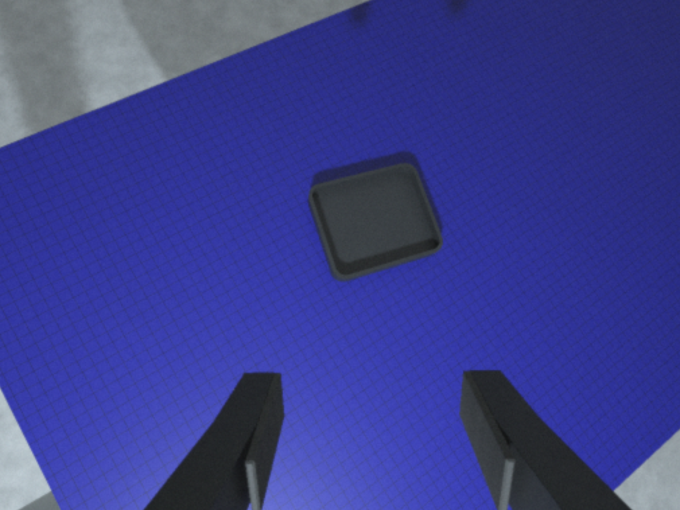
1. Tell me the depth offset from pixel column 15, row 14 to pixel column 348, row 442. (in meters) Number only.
-0.86
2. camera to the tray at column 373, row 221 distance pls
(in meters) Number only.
0.35
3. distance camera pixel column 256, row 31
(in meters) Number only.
1.26
